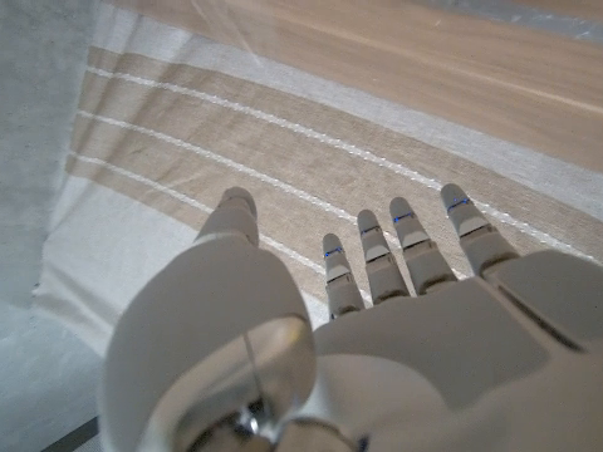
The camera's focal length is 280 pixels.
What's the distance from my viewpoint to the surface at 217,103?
~23.8 in.
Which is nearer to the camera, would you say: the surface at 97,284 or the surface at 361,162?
The surface at 361,162.
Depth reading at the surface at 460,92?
~12.9 in.
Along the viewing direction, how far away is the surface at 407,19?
~10.1 in.
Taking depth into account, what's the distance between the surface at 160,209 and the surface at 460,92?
~24.7 in.
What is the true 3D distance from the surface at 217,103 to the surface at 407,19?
~17.4 in.
